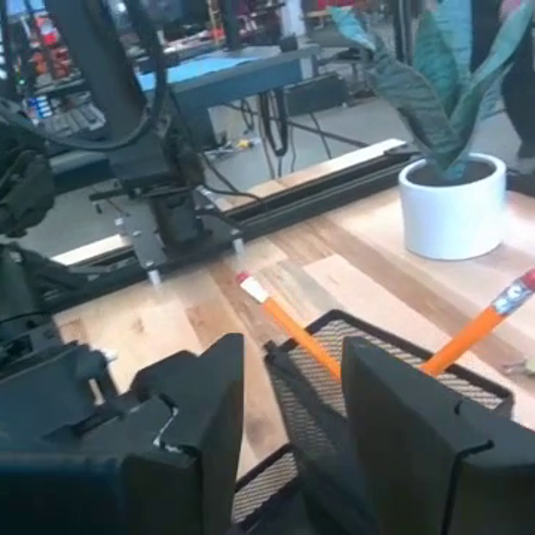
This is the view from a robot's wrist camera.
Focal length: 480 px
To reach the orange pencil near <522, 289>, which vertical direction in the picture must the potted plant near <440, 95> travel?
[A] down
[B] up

A

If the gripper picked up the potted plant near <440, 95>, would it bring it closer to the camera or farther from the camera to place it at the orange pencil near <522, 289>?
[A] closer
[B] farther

A

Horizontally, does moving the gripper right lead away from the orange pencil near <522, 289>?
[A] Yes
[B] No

B

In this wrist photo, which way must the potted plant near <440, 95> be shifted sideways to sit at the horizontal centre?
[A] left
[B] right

A

